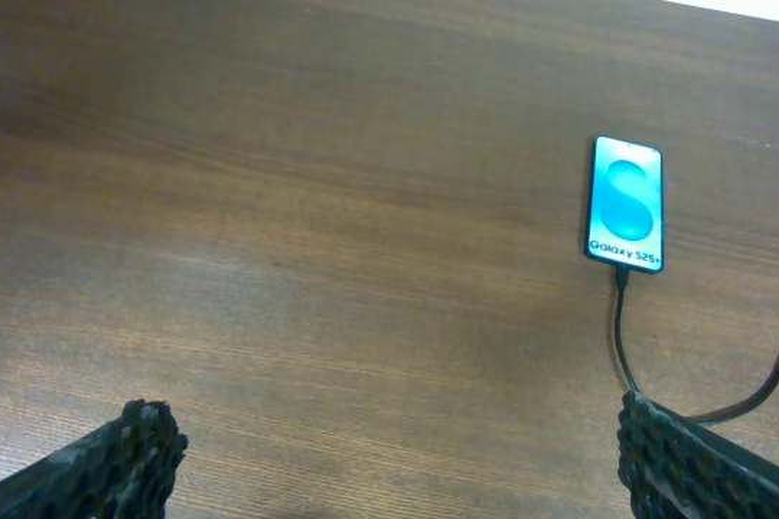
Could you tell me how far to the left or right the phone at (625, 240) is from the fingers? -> It comes to 21.8 centimeters to the right.
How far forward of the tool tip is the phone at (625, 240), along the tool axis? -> Estimated 35.1 centimeters.
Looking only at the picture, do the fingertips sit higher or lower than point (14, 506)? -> The fingertips are higher in the picture.
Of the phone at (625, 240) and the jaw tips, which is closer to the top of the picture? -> The phone at (625, 240) is closer to the top edge than the jaw tips.
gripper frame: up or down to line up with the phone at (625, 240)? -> Move down.
